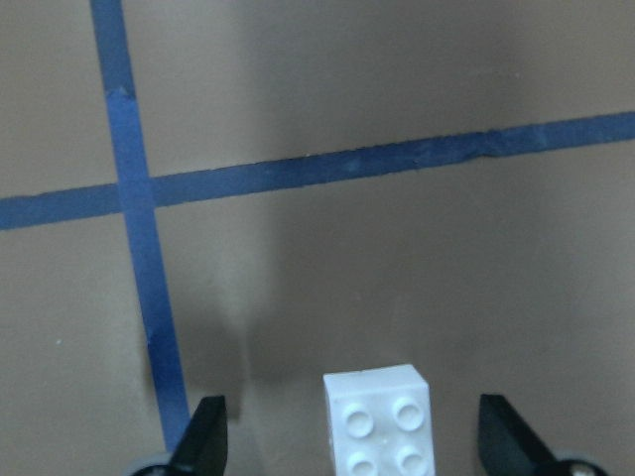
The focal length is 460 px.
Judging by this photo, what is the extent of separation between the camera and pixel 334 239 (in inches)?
6.50

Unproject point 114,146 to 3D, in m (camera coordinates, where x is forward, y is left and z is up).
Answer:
(0.157, 0.070, 0.032)

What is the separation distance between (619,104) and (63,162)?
0.661ft

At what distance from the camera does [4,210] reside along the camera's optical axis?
0.510 feet

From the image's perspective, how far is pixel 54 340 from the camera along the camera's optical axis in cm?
15.9

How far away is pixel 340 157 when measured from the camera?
0.537ft

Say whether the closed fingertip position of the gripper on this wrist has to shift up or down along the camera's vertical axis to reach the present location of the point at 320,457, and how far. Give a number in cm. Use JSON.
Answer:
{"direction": "down", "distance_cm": 2.3}

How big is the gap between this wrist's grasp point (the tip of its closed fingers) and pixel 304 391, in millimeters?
20

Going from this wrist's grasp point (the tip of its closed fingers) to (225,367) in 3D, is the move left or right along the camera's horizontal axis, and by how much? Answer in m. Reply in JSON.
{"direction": "left", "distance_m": 0.046}

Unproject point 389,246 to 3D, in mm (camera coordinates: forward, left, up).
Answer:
(167, -25, -2)

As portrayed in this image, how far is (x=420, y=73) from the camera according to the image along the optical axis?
0.542 feet

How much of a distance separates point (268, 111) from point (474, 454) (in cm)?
12.7

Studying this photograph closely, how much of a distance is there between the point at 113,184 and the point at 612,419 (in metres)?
0.205

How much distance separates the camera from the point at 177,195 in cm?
16.0

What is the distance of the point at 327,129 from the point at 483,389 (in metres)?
0.112

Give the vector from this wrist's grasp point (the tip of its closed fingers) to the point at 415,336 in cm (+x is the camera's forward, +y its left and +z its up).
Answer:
(0.9, -2.3, 2.2)

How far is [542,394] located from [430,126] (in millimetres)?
110

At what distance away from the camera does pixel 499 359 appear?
17.3 centimetres

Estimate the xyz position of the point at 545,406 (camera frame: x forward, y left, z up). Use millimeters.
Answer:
(175, -86, -63)

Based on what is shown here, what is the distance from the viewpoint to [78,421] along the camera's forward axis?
0.161m

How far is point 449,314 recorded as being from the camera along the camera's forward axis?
0.170m
